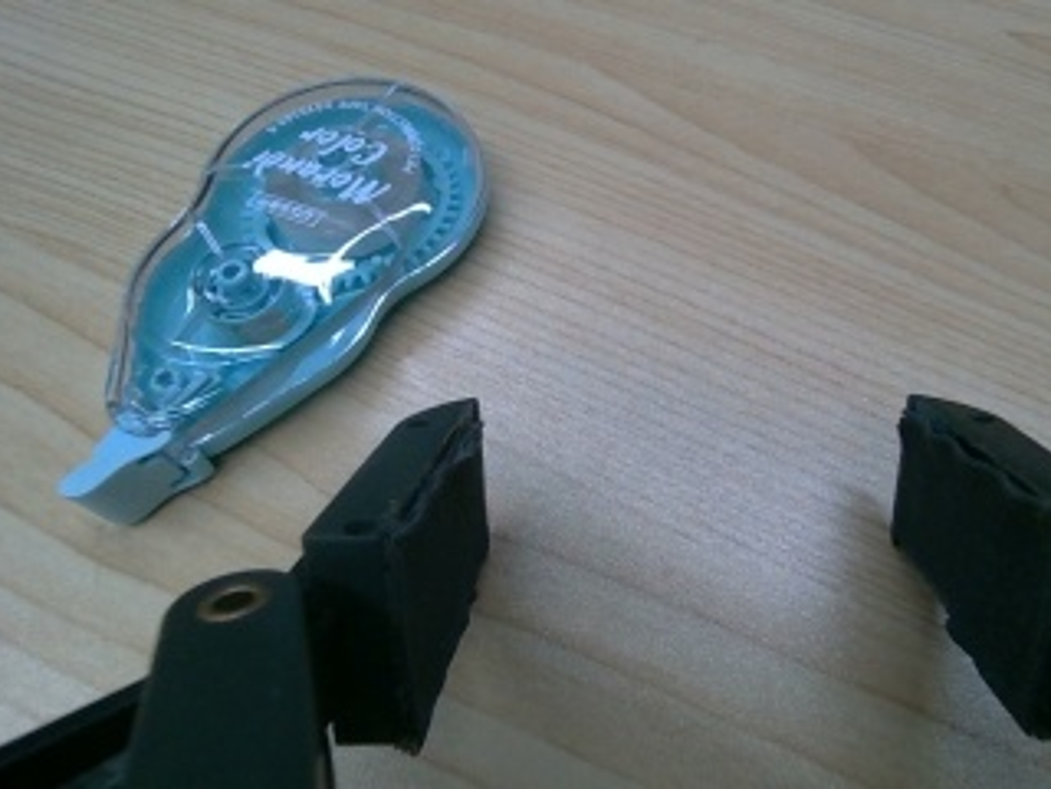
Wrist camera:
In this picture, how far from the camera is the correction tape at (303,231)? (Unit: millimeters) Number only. 123
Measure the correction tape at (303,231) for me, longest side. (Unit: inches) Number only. 3.7
